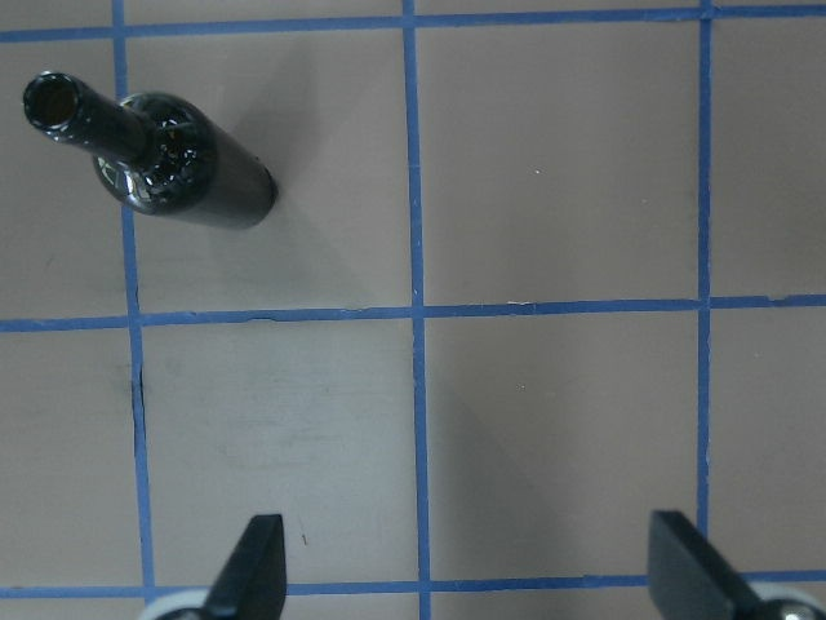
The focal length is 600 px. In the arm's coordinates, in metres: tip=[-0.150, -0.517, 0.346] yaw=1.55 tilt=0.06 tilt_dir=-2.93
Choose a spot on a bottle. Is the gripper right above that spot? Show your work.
Bottle: at (161, 158)
Going straight down, the gripper lands at: (437, 360)
Error right in the picture ≈ -0.152 m
Error up in the picture ≈ 0.134 m
Picture right, in the arm's axes = (cos(yaw), sin(yaw)) = (cos(1.55), sin(1.55)) = (0.021, 1.000)
Picture up, in the arm's axes = (-sin(yaw), cos(yaw)) = (-1.000, 0.021)
Move = error right × picture right + error up × picture up = -0.152 × (0.021, 1.000) + 0.134 × (-1.000, 0.021) = (-0.137, -0.149) m
New position = tip + move = (-0.150, -0.517) + (-0.137, -0.149) = (-0.287, -0.666) m
Distance to move = √((-0.137)² + (-0.149)²) = 0.202 m
Lined up (within 0.02 m)? 0.202 ≥ 0.02, so no
